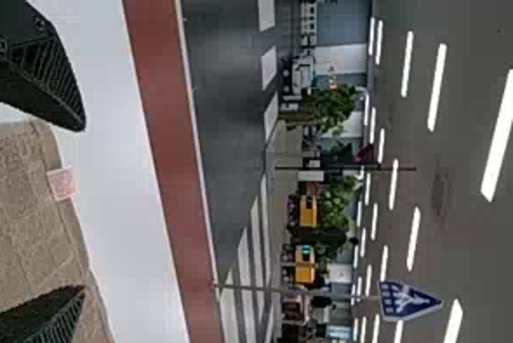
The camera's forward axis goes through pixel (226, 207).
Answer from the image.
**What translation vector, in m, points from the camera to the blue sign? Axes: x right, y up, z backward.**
1.519, -0.800, -3.166

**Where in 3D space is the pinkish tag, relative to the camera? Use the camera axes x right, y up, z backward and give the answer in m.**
-0.137, 0.024, -0.314

